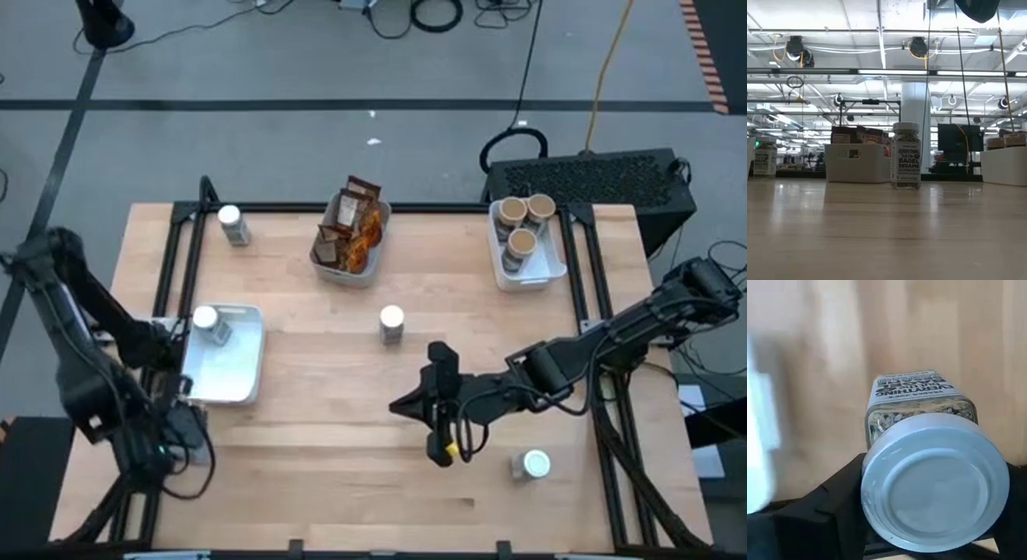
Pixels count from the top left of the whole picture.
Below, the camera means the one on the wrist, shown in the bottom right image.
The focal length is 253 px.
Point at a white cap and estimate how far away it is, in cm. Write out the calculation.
Position in the image: (934, 484)
Endpoints: (862, 482), (1008, 482)
Apparent span = 1008 - 862 = 146 px
Actual span ≈ 4.3 cm
Depth = focal length * actual span / apparent span = 253 * 4.3 / 146 = 7.5 cm
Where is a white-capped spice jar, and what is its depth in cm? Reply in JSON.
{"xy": [921, 408], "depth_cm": 9.0}
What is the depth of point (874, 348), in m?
0.236
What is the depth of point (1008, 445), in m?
0.277
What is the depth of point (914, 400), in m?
0.094
